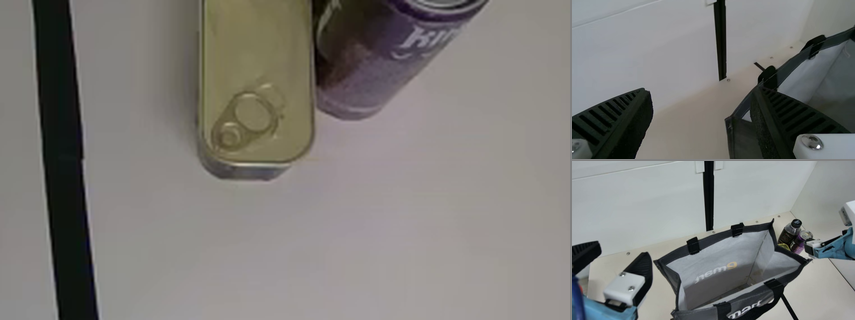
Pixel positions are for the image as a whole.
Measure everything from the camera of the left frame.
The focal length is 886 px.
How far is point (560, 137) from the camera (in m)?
0.514
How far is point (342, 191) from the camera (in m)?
0.472
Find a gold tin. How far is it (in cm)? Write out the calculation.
Position in the image: (256, 61)
Endpoints: (198, 73), (313, 73)
Span in the image = 313 - 198 = 115 px
Actual span ~ 5.6 cm
Depth = focal length * actual span / span in the image = 886 * 5.6 / 115 = 43.1 cm
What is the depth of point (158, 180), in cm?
45.1
